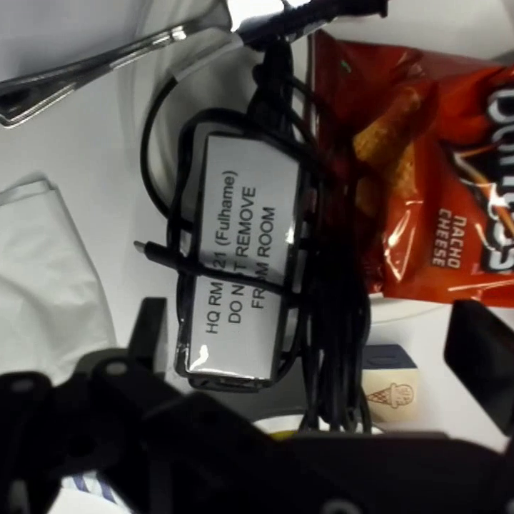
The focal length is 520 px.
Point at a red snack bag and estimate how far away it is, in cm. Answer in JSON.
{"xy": [481, 136], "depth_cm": 22.2}
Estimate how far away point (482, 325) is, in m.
0.140
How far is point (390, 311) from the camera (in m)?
0.287
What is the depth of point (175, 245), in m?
0.256
